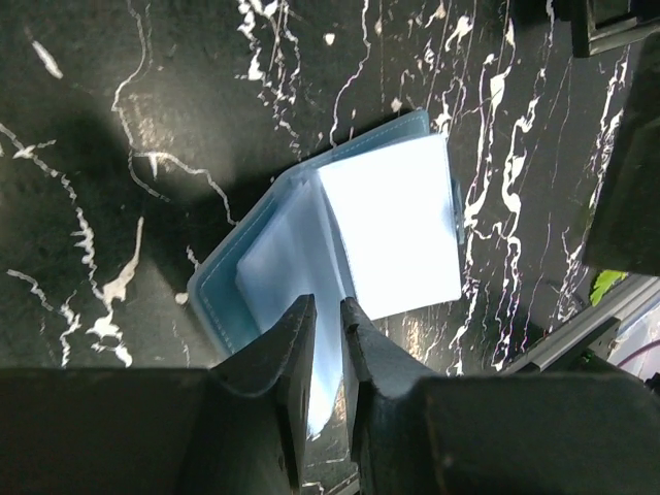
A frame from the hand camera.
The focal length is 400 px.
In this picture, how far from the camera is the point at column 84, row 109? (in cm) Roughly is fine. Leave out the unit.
13
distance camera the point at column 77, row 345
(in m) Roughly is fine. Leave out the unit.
0.15
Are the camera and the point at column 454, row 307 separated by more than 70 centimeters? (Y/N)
N.
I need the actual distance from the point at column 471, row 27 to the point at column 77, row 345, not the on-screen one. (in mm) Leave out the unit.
238
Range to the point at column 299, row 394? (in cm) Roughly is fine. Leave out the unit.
9
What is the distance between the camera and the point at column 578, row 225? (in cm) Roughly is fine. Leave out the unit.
37
